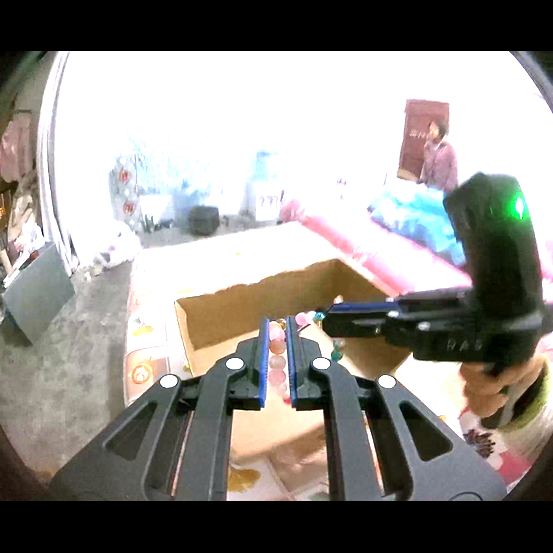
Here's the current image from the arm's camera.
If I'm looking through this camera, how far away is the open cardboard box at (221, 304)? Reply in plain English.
Roughly 0.31 metres from the viewpoint.
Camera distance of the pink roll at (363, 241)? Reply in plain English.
It's about 0.63 metres away.
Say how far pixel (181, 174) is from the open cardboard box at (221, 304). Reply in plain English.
Close to 1.87 metres.
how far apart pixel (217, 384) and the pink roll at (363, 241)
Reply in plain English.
It comes to 0.65 metres.
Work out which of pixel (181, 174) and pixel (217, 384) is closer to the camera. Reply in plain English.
The nearer one is pixel (217, 384).
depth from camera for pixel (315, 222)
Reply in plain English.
Maybe 0.80 metres.
